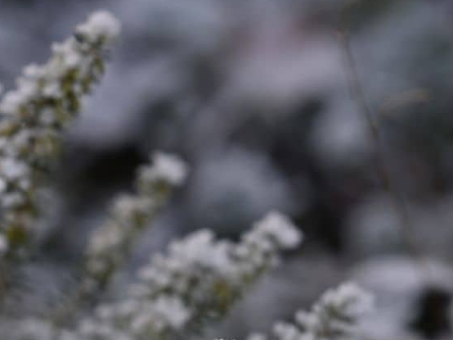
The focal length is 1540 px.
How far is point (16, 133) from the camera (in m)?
0.409
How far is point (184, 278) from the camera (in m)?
0.456
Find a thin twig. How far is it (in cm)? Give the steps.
Location: (378, 145)
Opposite edges: (339, 29), (415, 257)
Apparent span = sqrt((415 - 339)^2 + (257 - 29)^2) = 240 px
Actual span ≈ 7.7 cm
Depth = focal length * actual span / apparent span = 1540 * 7.7 / 240 = 49.4 cm
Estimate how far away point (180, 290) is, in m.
0.458
